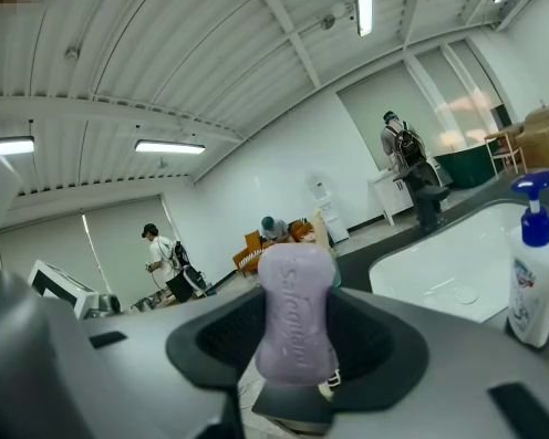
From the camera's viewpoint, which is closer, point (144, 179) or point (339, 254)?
point (339, 254)

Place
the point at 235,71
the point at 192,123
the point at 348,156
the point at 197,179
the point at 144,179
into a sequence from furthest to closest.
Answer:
the point at 197,179 → the point at 144,179 → the point at 348,156 → the point at 192,123 → the point at 235,71

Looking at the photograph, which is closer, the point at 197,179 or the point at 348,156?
the point at 348,156

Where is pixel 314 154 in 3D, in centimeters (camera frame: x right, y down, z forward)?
(70.3, -116.1, 274.8)

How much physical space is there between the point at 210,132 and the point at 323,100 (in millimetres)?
2040

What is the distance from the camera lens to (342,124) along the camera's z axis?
241.5cm

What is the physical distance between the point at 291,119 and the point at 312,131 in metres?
0.478

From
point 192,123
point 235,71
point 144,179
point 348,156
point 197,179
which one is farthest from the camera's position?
point 197,179

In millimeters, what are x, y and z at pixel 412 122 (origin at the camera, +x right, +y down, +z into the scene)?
(2246, -1598, 1919)

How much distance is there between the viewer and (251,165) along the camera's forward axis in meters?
3.354

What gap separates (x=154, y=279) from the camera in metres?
2.816

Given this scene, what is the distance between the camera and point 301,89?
7.909 ft

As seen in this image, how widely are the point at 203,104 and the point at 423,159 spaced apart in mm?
2937

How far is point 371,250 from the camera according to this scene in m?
0.433

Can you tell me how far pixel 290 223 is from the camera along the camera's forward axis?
2.958 m

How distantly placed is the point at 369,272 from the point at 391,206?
87.37 inches

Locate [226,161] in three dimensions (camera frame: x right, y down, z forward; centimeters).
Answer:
(-111.0, -128.5, 361.1)

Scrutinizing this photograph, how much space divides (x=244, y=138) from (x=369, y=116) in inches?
93.95

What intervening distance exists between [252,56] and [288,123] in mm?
1459

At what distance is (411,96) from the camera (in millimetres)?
1806

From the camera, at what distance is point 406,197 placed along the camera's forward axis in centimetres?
187.7

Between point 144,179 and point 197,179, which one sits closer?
point 144,179

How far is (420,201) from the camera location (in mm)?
325
